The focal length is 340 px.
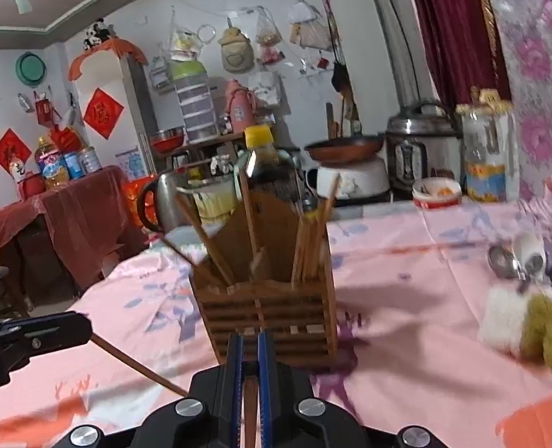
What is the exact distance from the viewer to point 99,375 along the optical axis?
0.394 m

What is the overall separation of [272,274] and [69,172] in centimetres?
196.4

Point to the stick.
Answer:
[143,371]

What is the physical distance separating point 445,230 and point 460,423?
44.7 cm

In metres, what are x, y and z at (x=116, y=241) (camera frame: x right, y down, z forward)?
(-1.076, 0.103, 2.092)

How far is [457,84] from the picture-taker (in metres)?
0.900

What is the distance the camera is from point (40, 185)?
61.30 inches

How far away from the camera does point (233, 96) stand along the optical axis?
2.154m

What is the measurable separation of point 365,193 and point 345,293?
511 millimetres

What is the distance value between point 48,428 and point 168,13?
294.2 centimetres

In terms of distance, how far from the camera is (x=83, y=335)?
16.1cm

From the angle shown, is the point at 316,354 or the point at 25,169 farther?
the point at 25,169

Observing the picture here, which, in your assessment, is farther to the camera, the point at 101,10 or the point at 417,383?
the point at 101,10

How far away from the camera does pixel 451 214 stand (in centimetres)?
64.3

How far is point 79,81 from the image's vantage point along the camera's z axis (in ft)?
7.554

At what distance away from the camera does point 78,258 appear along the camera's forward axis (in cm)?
172.7

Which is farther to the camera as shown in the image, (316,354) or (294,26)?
(294,26)

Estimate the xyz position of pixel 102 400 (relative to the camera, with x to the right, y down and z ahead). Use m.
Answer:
(-0.218, 0.221, 0.340)
